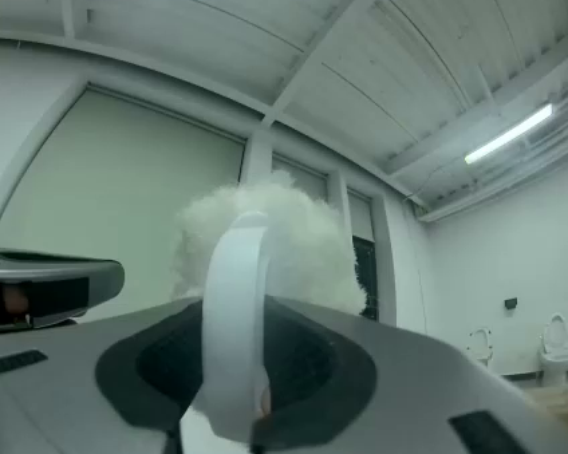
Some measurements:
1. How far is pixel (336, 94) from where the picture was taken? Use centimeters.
The depth of pixel (336, 94) is 166.7 centimeters.
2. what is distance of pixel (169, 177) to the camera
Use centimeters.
The camera sees pixel (169, 177) at a depth of 131.6 centimeters.
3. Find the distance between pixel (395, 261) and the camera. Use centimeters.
Looking through the camera, pixel (395, 261) is about 246.3 centimeters away.
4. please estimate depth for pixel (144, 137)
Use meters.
From where the picture was taken, pixel (144, 137) is about 1.240 meters away.
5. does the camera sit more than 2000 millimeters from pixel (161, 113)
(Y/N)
N
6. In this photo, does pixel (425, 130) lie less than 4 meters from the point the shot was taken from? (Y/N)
Y
